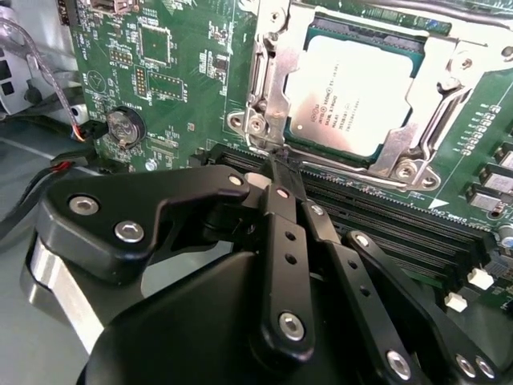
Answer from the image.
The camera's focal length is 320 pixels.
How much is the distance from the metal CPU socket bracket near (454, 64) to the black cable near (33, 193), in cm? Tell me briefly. I'd say 20.8 cm.
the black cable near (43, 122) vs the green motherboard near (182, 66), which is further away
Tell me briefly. The black cable is further.
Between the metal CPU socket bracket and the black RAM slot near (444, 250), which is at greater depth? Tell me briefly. The black RAM slot, it's more distant.
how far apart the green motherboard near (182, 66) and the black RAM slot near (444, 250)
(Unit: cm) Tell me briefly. Roughly 15.6 cm.
